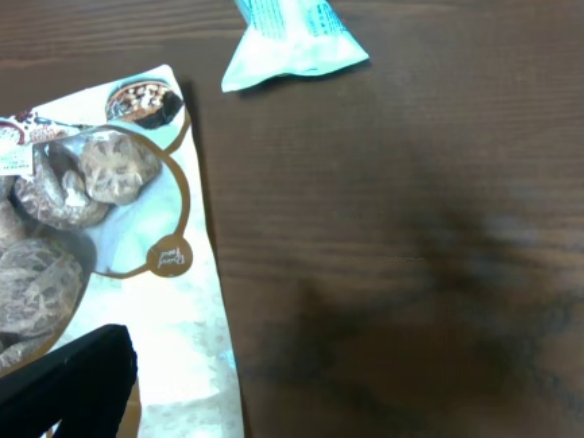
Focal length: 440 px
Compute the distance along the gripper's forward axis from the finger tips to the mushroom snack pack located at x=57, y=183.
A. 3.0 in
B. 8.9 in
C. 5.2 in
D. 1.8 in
C. 5.2 in
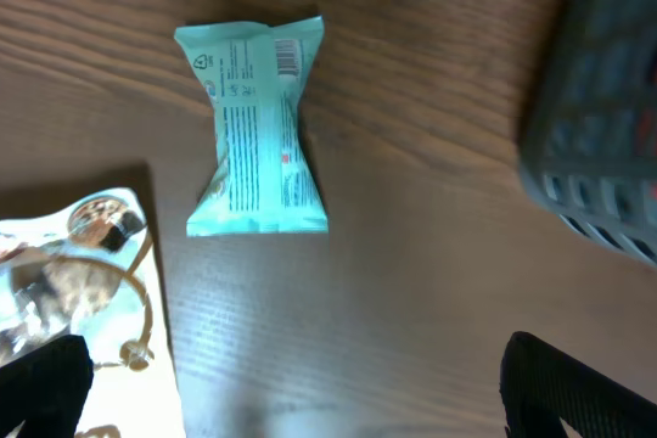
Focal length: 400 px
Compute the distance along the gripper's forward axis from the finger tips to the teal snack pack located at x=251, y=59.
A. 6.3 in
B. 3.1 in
A. 6.3 in
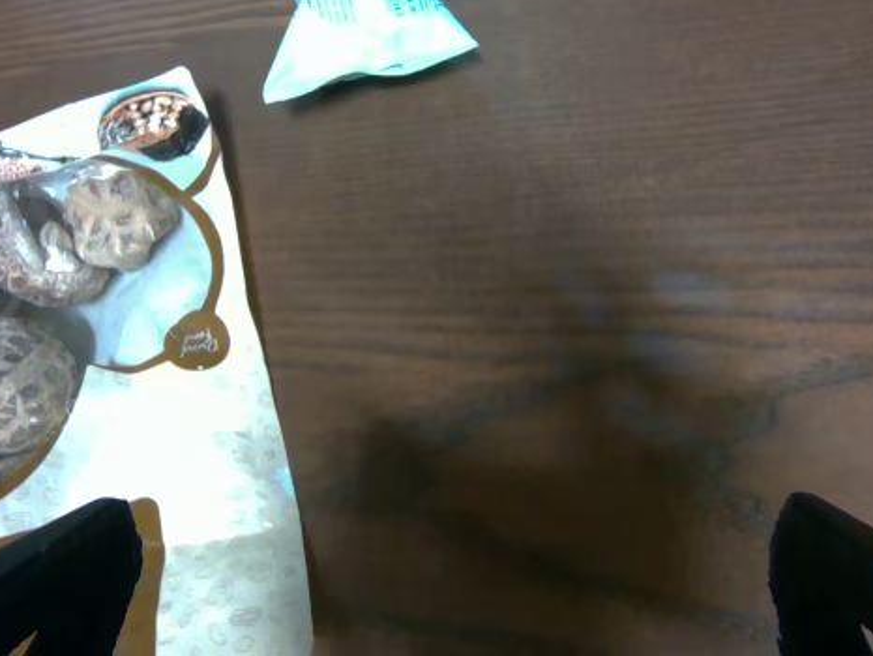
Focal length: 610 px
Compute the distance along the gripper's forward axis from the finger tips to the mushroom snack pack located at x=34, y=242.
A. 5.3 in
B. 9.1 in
A. 5.3 in
